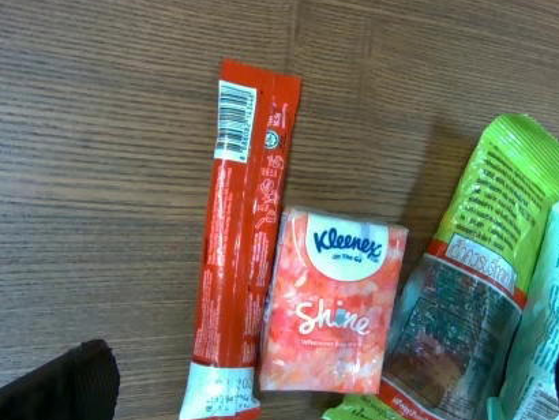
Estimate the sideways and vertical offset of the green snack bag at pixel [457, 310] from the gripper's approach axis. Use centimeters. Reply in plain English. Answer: Aligning the claw with the green snack bag at pixel [457, 310] in the end effector's frame takes 5.6 cm right and 6.2 cm down.
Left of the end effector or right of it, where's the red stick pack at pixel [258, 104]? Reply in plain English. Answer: Relative to the end effector, the red stick pack falls on the left.
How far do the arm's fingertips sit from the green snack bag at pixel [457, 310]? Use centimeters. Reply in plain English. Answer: Measured at the fingertips, my distance to the green snack bag at pixel [457, 310] is 12.5 cm.
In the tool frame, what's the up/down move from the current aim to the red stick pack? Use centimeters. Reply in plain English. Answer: The TCP, moving up or down in the tool frame to center on the red stick pack, needs to go 2.9 cm up.
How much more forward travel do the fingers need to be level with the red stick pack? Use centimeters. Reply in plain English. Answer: Along the tool axis, the red stick pack sits beyond the tool tip by 11.6 cm.
